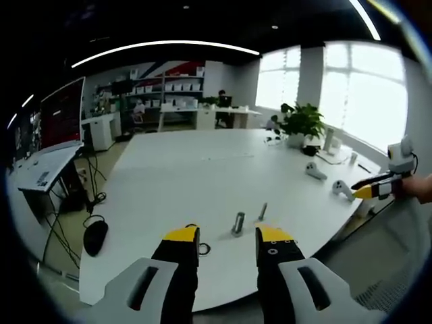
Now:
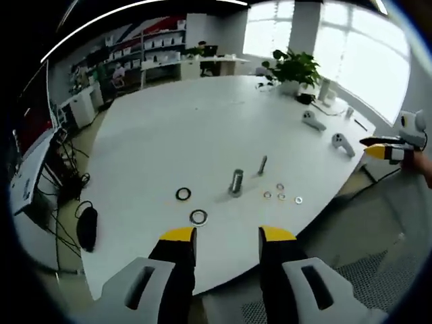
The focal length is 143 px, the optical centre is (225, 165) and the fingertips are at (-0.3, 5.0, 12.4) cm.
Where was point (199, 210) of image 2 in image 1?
[203, 244]
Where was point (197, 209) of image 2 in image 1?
[202, 243]
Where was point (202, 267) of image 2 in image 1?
[201, 290]
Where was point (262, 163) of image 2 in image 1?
[263, 209]
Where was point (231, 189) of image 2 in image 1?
[234, 230]
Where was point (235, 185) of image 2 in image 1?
[237, 226]
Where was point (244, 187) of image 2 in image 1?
[245, 229]
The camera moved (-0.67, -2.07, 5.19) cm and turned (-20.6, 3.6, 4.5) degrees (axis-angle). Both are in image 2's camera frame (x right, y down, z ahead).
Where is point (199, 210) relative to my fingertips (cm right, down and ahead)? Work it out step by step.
Match in image 1: (203, 244)
Lens distortion: too large to triangulate
Estimated depth ≈ 27.8 cm
Right of the camera ≈ -5.4 cm
Down from the camera ≈ 9.2 cm
Offset = (right, down, depth) - fingertips = (-5.4, 9.2, 27.8) - (-0.3, 5.0, 12.4) = (-5.1, 4.2, 15.4) cm
Between the fingers? no
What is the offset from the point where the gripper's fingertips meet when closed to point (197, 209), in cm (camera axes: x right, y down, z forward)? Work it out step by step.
Match in image 1: (202, 243)
Lens distortion: too large to triangulate
Estimated depth ≈ 27.9 cm
Right of the camera ≈ -5.8 cm
Down from the camera ≈ 9.1 cm
Offset = (right, down, depth) - fingertips = (-5.8, 9.1, 27.9) - (-0.3, 5.0, 12.4) = (-5.5, 4.1, 15.5) cm
Between the fingers? no
